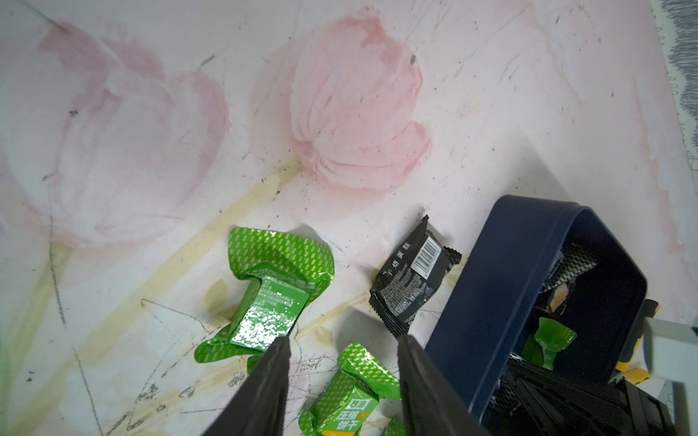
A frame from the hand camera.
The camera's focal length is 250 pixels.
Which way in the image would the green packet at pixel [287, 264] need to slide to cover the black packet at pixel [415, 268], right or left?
right
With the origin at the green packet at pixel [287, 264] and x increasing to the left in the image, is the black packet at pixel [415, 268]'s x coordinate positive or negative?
negative
